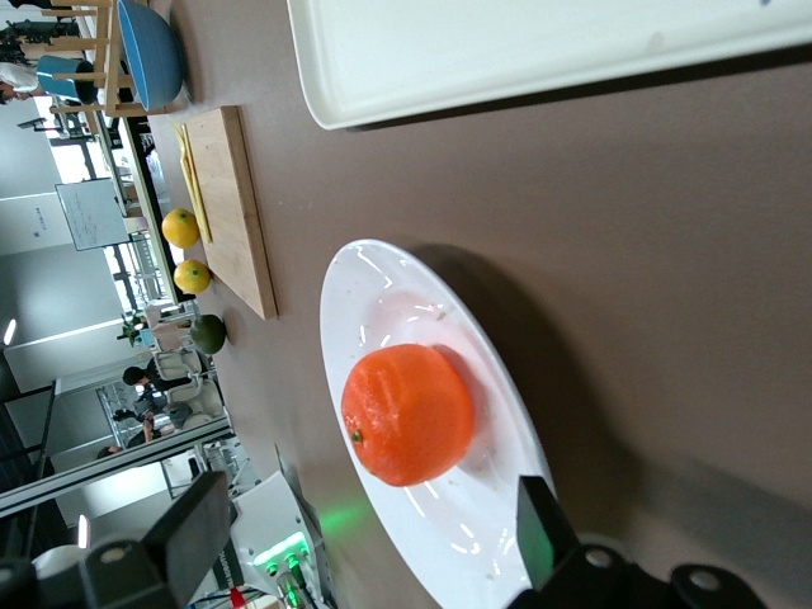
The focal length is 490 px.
The real-world width of the orange @ (407,409) is close to 63 millimeters.
The distance from the camera to the orange @ (407,409) comes out to 225 millimeters.
The cutting board @ (235,253) has a depth from the camera of 622 millimeters.
